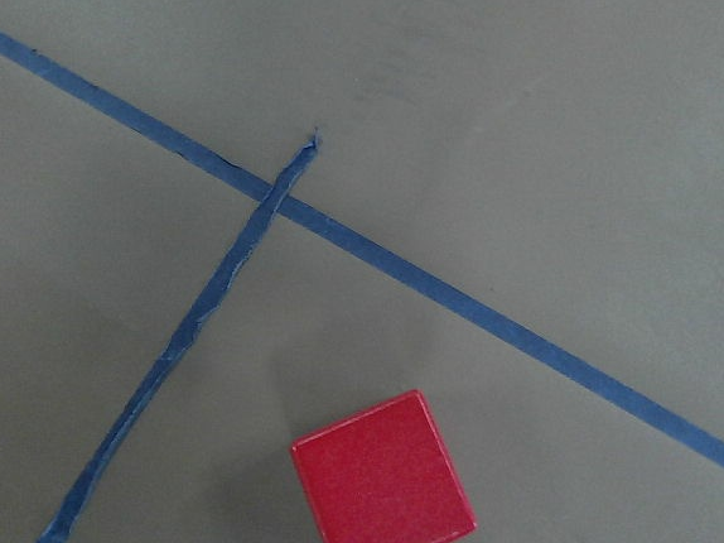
### Looking at this photo, what's the depth of pixel x=698, y=533?
About 9.8 inches.

### Distance of pixel x=44, y=529 from camera < 5 inches? Return a boolean.
False

### How far back from the lens is pixel x=500, y=325?
About 10.4 inches.

### Work out how far pixel x=327, y=203 is from the camera's viewpoint.
About 10.7 inches.

### Estimate the camera's range to pixel x=61, y=450.
About 9.4 inches.

